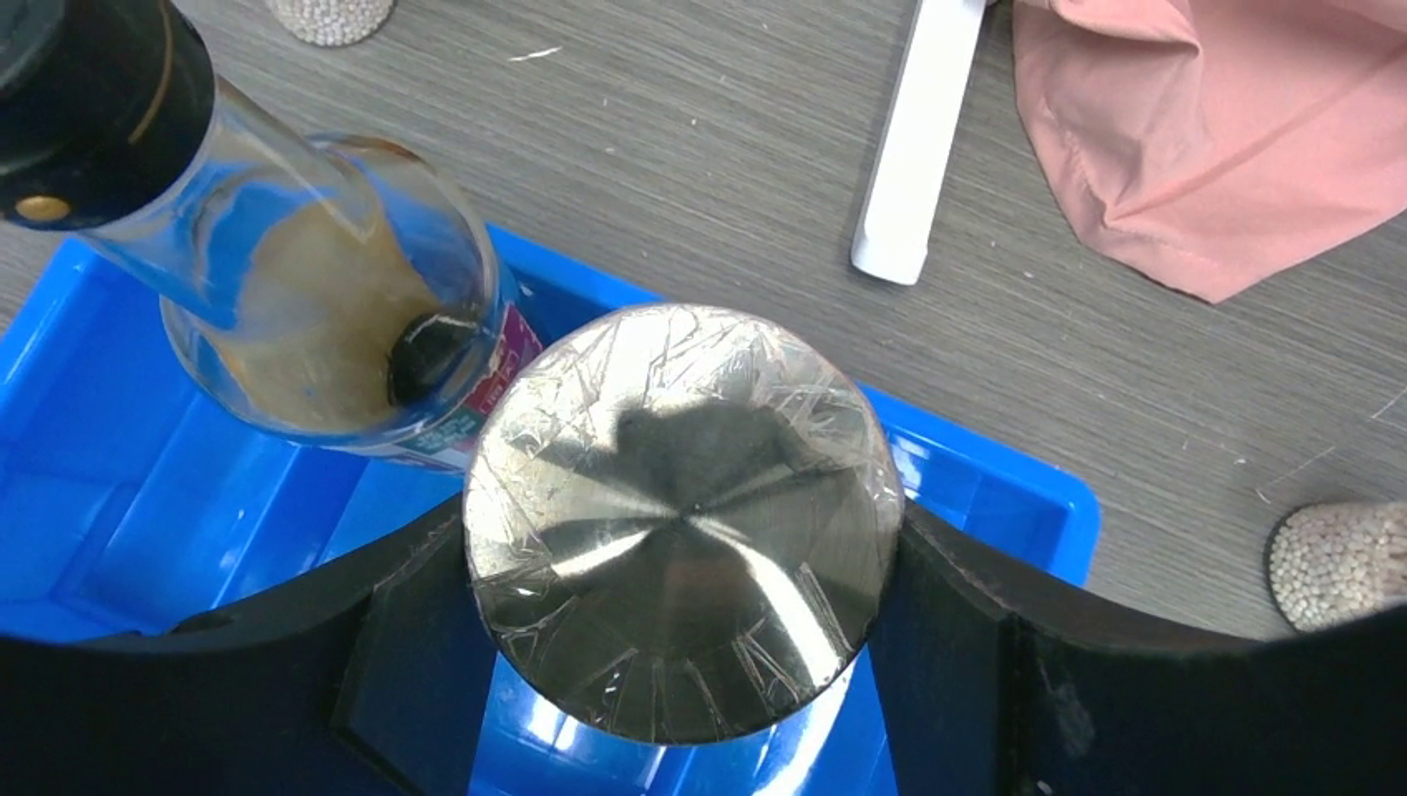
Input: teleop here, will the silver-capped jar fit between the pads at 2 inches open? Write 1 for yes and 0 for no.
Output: 0
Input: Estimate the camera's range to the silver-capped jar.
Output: Approximately 4.3 inches.
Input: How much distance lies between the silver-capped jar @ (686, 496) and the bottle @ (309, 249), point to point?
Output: Approximately 3.0 inches.
